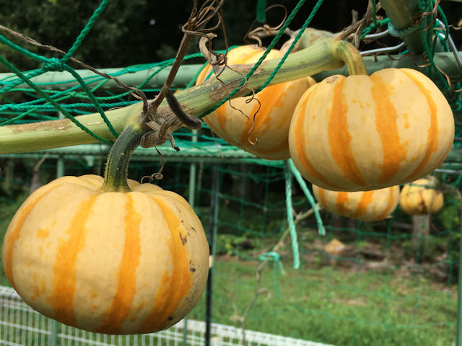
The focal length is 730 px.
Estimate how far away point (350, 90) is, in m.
0.63
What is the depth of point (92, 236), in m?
0.56
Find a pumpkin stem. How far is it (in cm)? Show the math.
Pixel: (121, 158)
Opposite edges: (110, 191), (134, 122)
Span in pixels = sqrt((134 - 110)**2 + (191 - 122)**2) = 73 px
True span ~ 5.9 cm
Distance from the camera = focal length * true span / span in pixels = 730 * 5.9 / 73 = 59.0 cm
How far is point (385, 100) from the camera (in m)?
0.62
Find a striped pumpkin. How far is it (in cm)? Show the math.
Pixel: (371, 130)
Opposite edges: (289, 143), (452, 116)
Span in pixels = sqrt((452 - 289)**2 + (143 - 116)**2) = 165 px
True span ~ 14.2 cm
Distance from the camera = focal length * true span / span in pixels = 730 * 14.2 / 165 = 62.8 cm
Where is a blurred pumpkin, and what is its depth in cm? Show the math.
Pixel: (257, 114)
Opposite edges: (255, 47), (258, 156)
Span in pixels = sqrt((258 - 255)**2 + (156 - 47)**2) = 109 px
True span ~ 10.9 cm
Distance from the camera = focal length * true span / span in pixels = 730 * 10.9 / 109 = 73.0 cm
